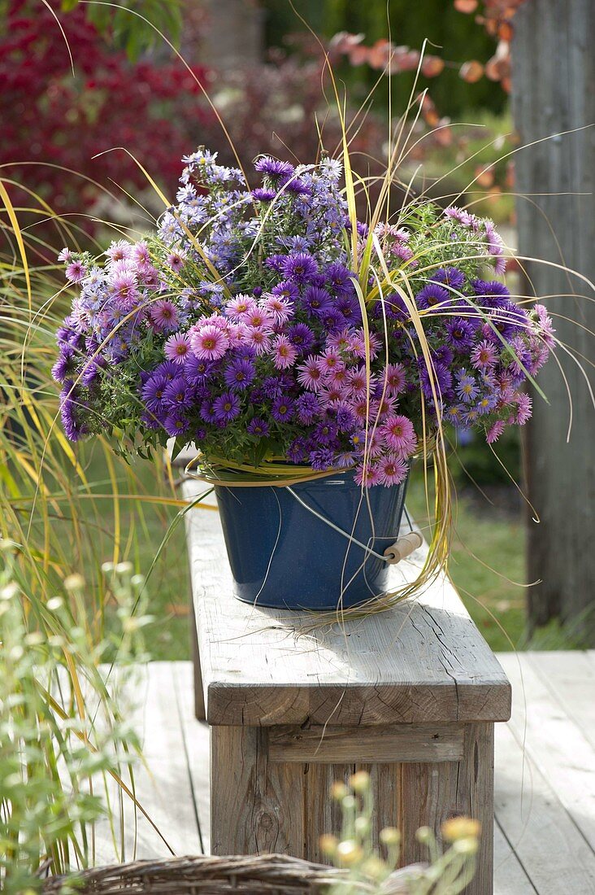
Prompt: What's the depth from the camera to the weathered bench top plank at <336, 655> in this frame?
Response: 177.3 cm

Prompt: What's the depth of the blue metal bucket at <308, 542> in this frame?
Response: 183.1 cm

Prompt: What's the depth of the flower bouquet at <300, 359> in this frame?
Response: 174.6 cm

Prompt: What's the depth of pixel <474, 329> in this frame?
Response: 178.0 cm

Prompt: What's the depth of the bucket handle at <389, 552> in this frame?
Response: 186.7 cm

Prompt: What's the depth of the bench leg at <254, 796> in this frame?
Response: 177.2 cm

